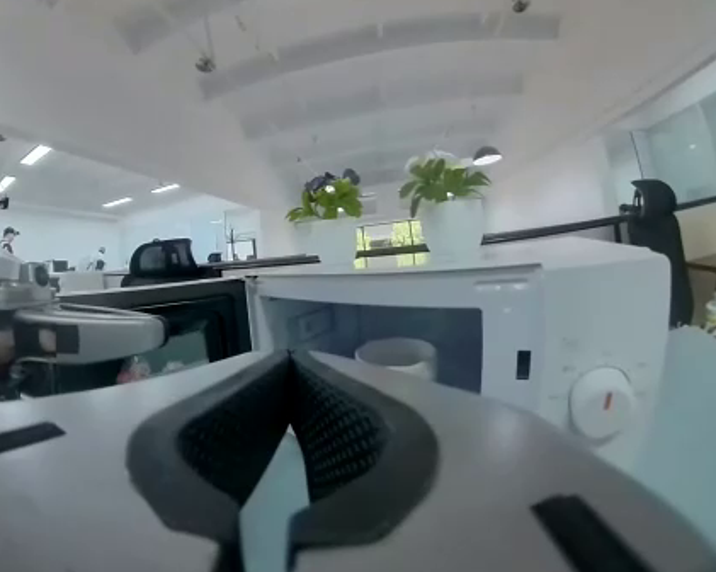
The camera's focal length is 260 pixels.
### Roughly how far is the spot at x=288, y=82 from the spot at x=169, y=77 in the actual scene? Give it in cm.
~174 centimeters

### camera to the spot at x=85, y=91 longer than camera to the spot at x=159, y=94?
no

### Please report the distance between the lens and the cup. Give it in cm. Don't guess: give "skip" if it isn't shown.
~35 centimeters

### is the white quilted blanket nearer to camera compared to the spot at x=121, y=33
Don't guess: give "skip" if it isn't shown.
skip

